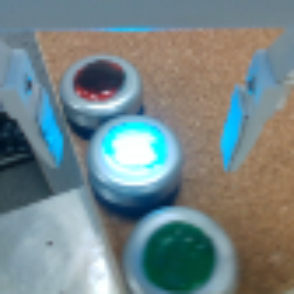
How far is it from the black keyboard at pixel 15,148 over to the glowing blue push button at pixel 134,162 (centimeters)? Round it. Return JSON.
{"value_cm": 162}

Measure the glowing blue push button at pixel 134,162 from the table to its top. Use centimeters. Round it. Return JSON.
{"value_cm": 4}

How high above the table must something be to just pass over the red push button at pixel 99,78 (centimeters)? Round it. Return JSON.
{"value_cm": 4}

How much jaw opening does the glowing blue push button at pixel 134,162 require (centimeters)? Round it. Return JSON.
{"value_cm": 6}

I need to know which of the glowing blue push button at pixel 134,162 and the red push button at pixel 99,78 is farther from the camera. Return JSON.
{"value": "red push button"}

